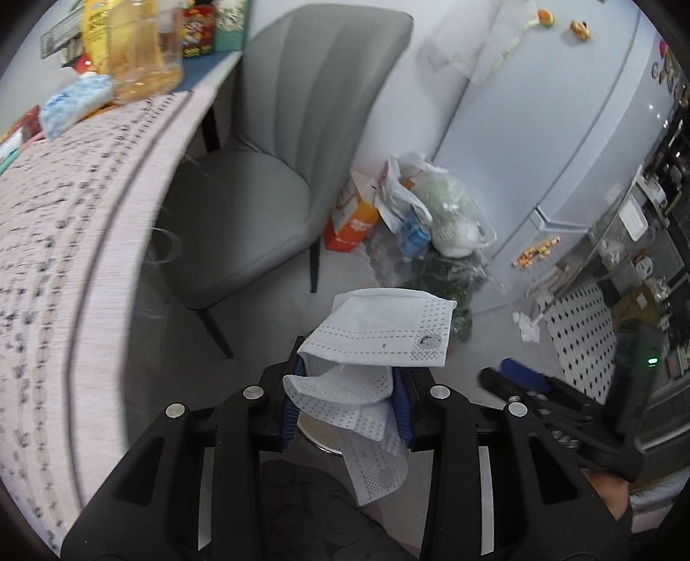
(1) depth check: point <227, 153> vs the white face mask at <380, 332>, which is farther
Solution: Point <227, 153>.
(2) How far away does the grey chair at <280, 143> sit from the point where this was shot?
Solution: 641mm.
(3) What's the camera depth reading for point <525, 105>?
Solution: 500mm.
